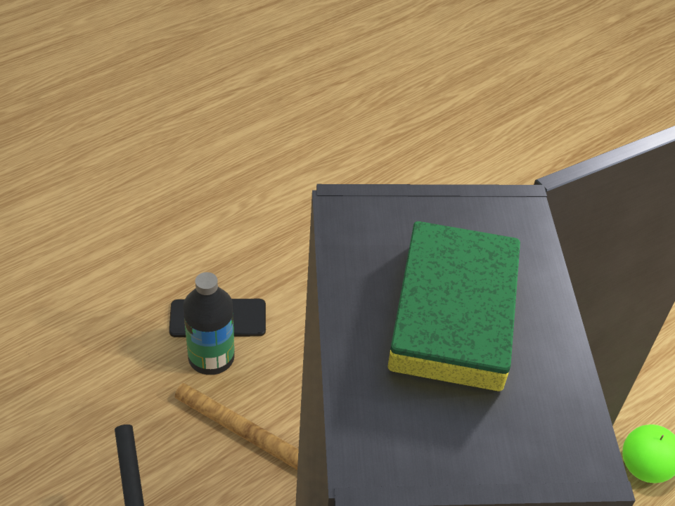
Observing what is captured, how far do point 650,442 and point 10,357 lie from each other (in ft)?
2.979

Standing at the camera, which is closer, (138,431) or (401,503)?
(401,503)

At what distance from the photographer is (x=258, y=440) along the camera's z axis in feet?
4.264

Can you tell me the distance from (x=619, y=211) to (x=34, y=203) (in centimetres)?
110.5

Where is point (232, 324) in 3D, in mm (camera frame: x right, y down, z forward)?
(-148, 101, 1349)

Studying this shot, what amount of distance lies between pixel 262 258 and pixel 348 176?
250 millimetres

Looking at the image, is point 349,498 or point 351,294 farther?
point 351,294

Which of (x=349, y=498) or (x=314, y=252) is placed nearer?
(x=349, y=498)

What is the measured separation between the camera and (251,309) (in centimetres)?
146.9

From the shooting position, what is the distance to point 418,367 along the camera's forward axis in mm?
578

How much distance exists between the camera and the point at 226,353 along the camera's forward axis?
1.374 m

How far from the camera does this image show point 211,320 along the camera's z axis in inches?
51.34

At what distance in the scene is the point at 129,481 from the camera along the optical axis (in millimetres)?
1125

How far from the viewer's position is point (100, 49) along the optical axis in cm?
190.6

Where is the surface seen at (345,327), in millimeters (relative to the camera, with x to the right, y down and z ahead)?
(5, 48, 609)

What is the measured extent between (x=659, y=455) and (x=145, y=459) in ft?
2.258

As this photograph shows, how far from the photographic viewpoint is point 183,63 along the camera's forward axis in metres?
1.890
